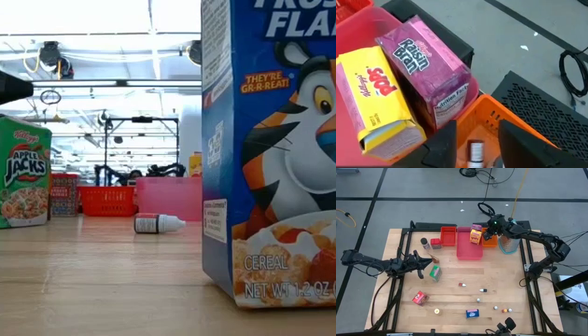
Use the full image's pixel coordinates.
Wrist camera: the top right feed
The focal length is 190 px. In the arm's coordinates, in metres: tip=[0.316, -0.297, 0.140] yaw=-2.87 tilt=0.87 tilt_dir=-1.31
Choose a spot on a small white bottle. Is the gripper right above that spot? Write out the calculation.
Small white bottle: at (474, 158)
Where the gripper would land: (467, 163)
Error right in the picture ≈ 0.008 m
Error up in the picture ≈ 0.004 m
Picture right, in the arm's axes = (cos(yaw), sin(yaw)) = (cos(-2.87), sin(-2.87)) = (-0.963, -0.268)
Picture up, in the arm's axes = (-sin(yaw), cos(yaw)) = (0.268, -0.963)
Move = error right × picture right + error up × picture up = 0.008 × (-0.963, -0.268) + 0.004 × (0.268, -0.963) = (-0.007, -0.006) m
New position = tip + move = (0.316, -0.297) + (-0.007, -0.006) = (0.309, -0.303) m
Distance to move = √((-0.007)² + (-0.006)²) = 0.009 m
Lined up (within 0.02 m)? 0.009 < 0.02, so yes
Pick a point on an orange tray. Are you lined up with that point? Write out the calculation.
Orange tray: at (490, 142)
Where the gripper would land: (467, 163)
Error right in the picture ≈ 0.032 m
Error up in the picture ≈ 0.029 m
Picture right, in the arm's axes = (cos(yaw), sin(yaw)) = (cos(-2.87), sin(-2.87)) = (-0.963, -0.268)
Picture up, in the arm's axes = (-sin(yaw), cos(yaw)) = (0.268, -0.963)
Move = error right × picture right + error up × picture up = 0.032 × (-0.963, -0.268) + 0.029 × (0.268, -0.963) = (-0.023, -0.037) m
New position = tip + move = (0.316, -0.297) + (-0.023, -0.037) = (0.293, -0.334) m
Distance to move = √((-0.023)² + (-0.037)²) = 0.044 m
Lined up (within 0.02 m)? 0.044 ≥ 0.02, so no
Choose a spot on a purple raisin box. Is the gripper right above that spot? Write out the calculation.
Purple raisin box: at (431, 70)
Where the gripper would land: (467, 163)
Error right in the picture ≈ -0.030 m
Error up in the picture ≈ 0.046 m
Picture right, in the arm's axes = (cos(yaw), sin(yaw)) = (cos(-2.87), sin(-2.87)) = (-0.963, -0.268)
Picture up, in the arm's axes = (-sin(yaw), cos(yaw)) = (0.268, -0.963)
Move = error right × picture right + error up × picture up = -0.030 × (-0.963, -0.268) + 0.046 × (0.268, -0.963) = (0.041, -0.036) m
New position = tip + move = (0.316, -0.297) + (0.041, -0.036) = (0.357, -0.333) m
Distance to move = √(0.041² + (-0.036)²) = 0.055 m
Lined up (within 0.02 m)? 0.055 ≥ 0.02, so no
